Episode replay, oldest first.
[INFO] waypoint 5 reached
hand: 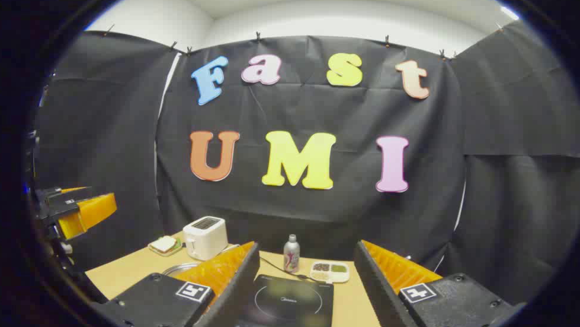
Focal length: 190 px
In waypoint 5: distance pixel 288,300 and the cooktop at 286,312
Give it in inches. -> 2.4 in
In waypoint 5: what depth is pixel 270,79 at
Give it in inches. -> 40.1 in
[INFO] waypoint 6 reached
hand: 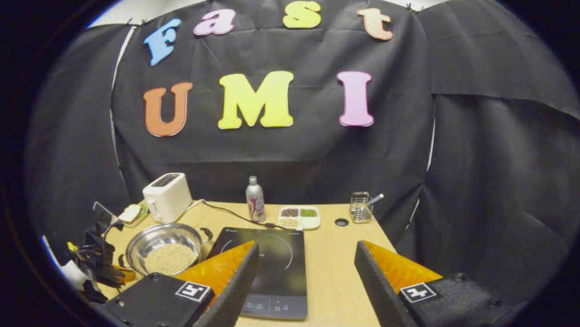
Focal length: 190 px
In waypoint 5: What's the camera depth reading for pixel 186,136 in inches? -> 41.1 in
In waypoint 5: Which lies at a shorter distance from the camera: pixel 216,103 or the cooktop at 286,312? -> the cooktop at 286,312
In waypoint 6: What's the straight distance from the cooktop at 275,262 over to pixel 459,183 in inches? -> 33.1 in
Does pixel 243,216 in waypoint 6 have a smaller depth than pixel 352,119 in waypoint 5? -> yes
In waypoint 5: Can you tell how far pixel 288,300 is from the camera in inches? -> 17.1 in
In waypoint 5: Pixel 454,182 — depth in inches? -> 27.9 in
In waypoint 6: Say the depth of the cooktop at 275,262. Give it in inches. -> 16.6 in
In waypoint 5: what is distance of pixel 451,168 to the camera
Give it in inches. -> 28.3 in
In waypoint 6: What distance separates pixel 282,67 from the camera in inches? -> 31.4 in
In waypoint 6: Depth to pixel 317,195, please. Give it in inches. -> 36.2 in
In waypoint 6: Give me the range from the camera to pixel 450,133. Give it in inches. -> 25.6 in
